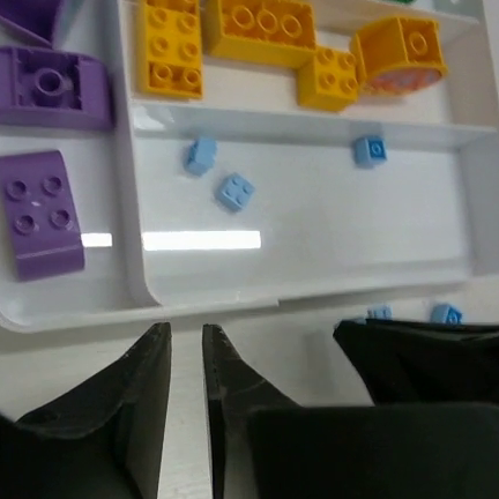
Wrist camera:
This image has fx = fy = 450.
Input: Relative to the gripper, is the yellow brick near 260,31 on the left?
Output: no
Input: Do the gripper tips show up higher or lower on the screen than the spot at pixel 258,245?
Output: lower
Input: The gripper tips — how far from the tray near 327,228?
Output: 17 cm
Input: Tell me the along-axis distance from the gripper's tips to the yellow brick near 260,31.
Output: 19 cm
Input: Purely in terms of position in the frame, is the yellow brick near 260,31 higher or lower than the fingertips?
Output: higher
